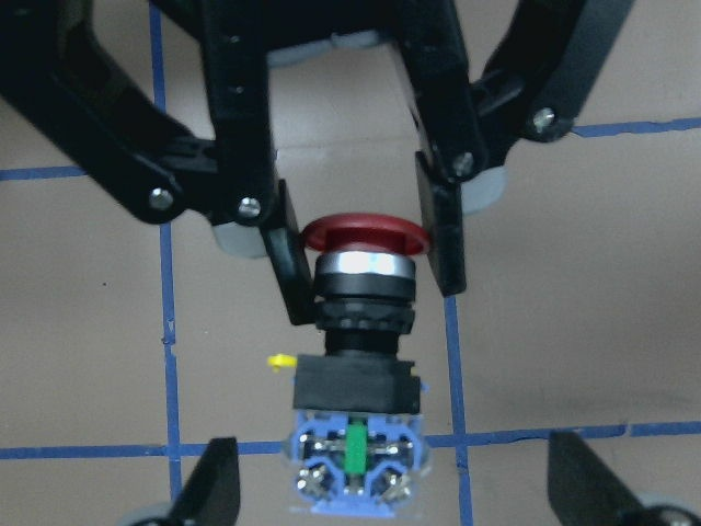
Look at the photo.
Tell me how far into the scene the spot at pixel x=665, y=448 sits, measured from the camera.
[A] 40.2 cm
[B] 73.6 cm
A
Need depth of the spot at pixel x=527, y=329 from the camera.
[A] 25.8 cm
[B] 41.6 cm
B
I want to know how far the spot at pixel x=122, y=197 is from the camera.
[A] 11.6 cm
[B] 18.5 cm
A
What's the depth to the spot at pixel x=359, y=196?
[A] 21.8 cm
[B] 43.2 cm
B
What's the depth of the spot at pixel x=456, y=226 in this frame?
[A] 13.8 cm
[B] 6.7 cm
A
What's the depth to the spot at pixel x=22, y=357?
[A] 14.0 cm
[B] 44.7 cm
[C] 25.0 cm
B
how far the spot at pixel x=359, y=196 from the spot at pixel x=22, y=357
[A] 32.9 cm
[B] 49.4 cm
A
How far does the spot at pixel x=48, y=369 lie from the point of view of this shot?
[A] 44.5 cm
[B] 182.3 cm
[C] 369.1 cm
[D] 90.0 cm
A
